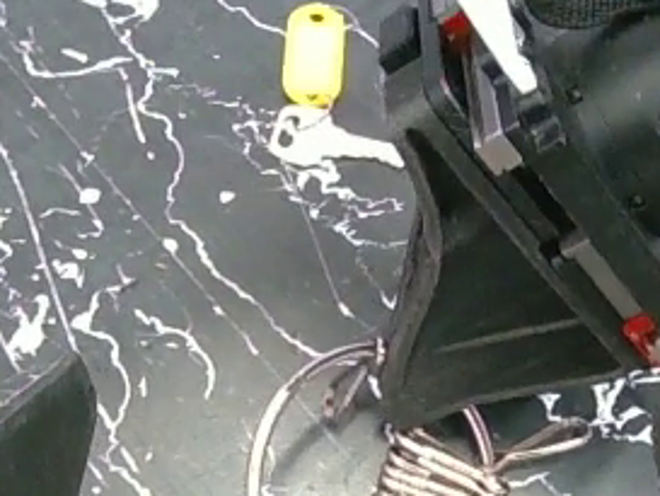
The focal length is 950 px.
Is the yellow key small enough across to fit a 1.2 cm opening?

No.

Where along the depth axis is the yellow key, counting from the camera?

36.8 cm.

